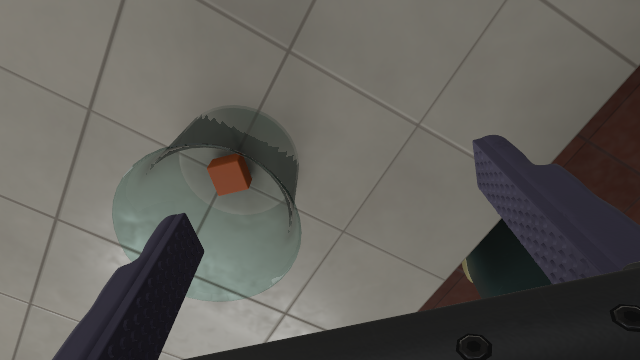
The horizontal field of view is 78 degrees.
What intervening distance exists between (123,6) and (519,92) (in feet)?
1.844

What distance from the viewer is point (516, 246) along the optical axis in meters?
0.834

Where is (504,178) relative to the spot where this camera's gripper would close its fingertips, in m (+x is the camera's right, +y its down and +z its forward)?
(0.051, -0.008, -0.035)

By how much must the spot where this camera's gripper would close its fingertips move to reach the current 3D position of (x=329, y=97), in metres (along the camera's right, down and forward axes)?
(0.010, -0.128, 0.427)

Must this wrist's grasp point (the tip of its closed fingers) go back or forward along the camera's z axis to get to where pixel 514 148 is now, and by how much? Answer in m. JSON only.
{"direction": "back", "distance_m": 0.026}

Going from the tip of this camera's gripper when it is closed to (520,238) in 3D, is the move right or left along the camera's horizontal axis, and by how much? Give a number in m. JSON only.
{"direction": "right", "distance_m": 0.055}

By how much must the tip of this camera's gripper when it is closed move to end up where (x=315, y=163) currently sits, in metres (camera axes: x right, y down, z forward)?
(-0.011, -0.034, 0.474)

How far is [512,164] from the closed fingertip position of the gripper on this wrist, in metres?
0.065

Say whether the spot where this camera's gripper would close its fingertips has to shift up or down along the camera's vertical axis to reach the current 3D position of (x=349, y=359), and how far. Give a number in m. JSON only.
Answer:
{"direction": "down", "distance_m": 0.019}

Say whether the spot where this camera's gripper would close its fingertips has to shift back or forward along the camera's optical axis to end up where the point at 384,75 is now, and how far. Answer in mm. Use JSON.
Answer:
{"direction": "forward", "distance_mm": 412}

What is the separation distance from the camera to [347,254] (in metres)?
0.705

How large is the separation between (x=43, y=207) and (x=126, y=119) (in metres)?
0.232

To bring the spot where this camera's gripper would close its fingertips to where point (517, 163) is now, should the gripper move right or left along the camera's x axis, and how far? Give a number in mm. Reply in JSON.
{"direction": "right", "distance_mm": 55}

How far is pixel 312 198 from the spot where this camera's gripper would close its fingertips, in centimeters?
50.3

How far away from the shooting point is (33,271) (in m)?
0.727

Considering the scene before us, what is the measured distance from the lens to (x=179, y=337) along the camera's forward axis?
0.800 m

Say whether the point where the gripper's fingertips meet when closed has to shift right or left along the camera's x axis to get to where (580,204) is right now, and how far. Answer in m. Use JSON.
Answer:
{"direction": "right", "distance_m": 0.058}

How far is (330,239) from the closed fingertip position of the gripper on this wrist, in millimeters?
547

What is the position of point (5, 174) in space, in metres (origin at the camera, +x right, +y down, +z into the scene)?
(-0.507, -0.009, 0.639)

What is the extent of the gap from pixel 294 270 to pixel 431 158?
1.030ft
